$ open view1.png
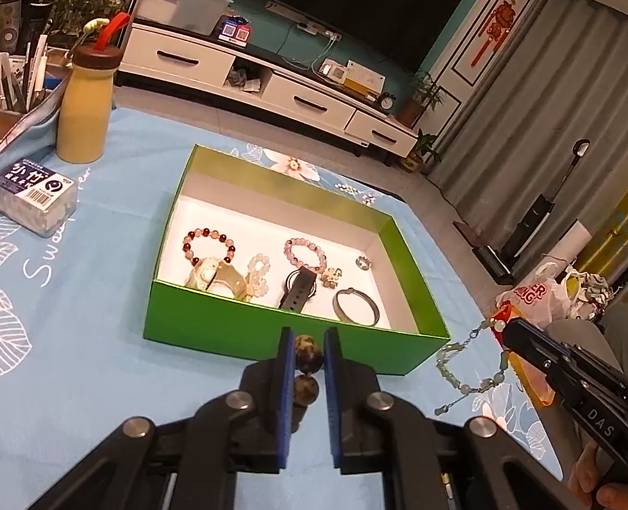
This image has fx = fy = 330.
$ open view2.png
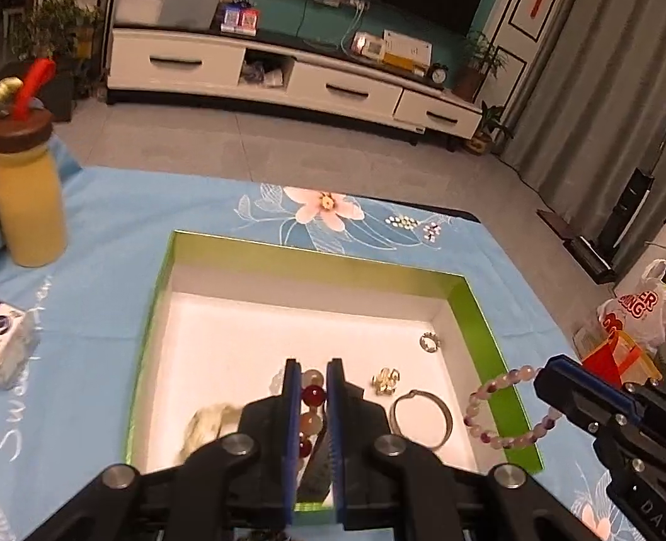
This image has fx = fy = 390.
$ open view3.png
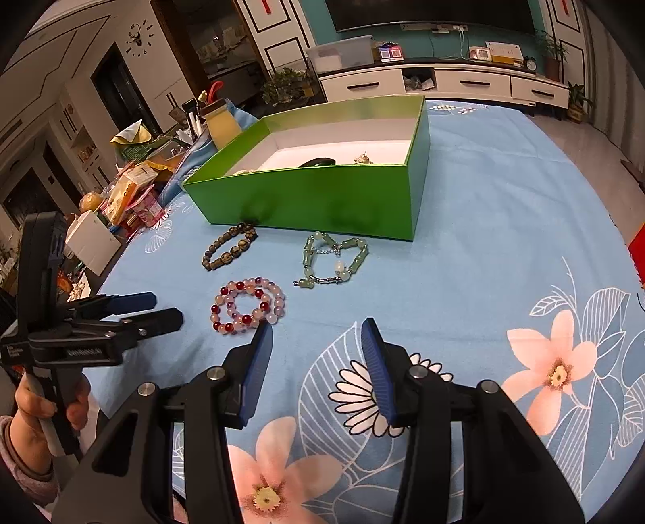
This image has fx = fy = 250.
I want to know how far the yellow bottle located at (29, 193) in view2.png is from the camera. About 25 cm.
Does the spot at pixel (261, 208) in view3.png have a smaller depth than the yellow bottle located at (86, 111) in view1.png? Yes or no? Yes.
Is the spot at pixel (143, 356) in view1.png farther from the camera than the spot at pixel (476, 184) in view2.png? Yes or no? No.
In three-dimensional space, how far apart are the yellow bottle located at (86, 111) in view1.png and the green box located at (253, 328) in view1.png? About 31 cm.
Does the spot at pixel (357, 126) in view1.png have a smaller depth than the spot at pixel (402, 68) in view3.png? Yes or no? No.
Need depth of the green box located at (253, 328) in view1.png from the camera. About 24 cm.
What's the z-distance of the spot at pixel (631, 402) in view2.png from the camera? About 14 cm.
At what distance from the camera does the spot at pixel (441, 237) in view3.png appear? About 20 cm.
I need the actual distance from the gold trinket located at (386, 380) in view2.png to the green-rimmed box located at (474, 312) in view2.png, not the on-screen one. About 11 cm.
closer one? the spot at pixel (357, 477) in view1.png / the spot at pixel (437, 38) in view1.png The spot at pixel (357, 477) in view1.png.
